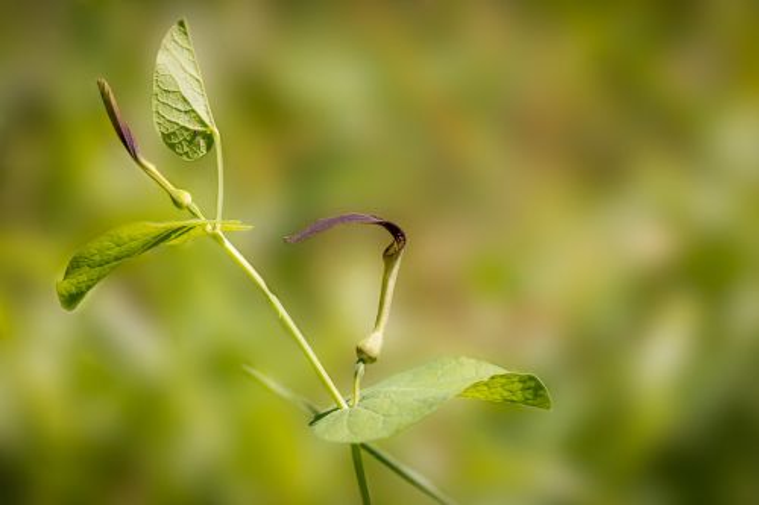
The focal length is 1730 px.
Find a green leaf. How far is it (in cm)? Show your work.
Location: (427, 398)
Edges: (311, 425), (539, 379)
Span in the image = √((539 - 311)² + (425 - 379)²) = 233 px
Physical span ≈ 4.0 cm
Distance = focal length · physical span / span in the image = 1730 · 4.0 / 233 = 29.7 cm
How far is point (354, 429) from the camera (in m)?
0.287
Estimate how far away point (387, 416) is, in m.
0.289
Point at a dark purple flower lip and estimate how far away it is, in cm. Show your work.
Location: (352, 220)
Edges: (287, 235), (404, 234)
Span in the image = √((404 - 287)² + (235 - 234)²) = 117 px
Physical span ≈ 2.0 cm
Distance = focal length · physical span / span in the image = 1730 · 2.0 / 117 = 29.6 cm
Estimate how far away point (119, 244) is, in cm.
29.8
